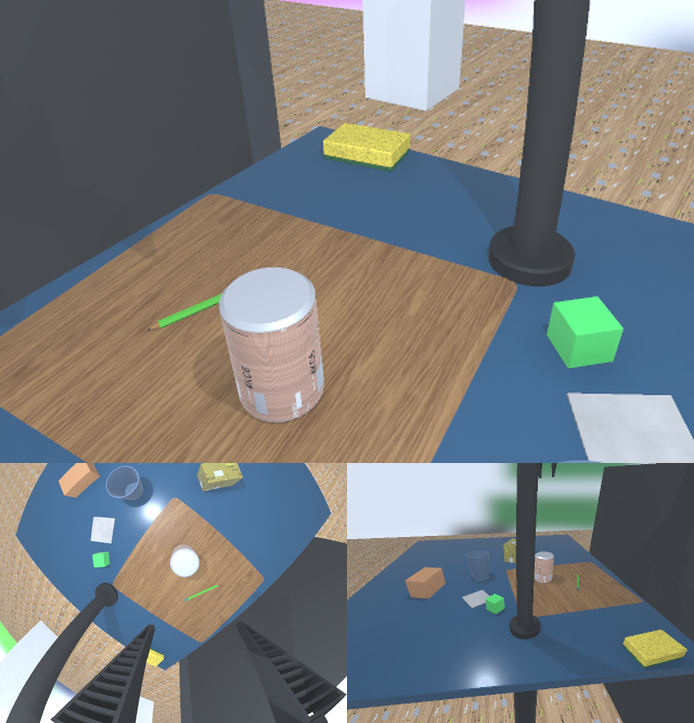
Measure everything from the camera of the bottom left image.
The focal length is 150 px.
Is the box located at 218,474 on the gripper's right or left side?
right
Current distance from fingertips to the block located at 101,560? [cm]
around 41.8 cm
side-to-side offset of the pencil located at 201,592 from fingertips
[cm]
5.3 cm right
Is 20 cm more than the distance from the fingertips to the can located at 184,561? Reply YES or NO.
NO
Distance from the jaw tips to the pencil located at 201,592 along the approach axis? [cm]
around 36.8 cm
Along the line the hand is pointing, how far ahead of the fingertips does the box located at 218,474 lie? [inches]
around 10.7 in
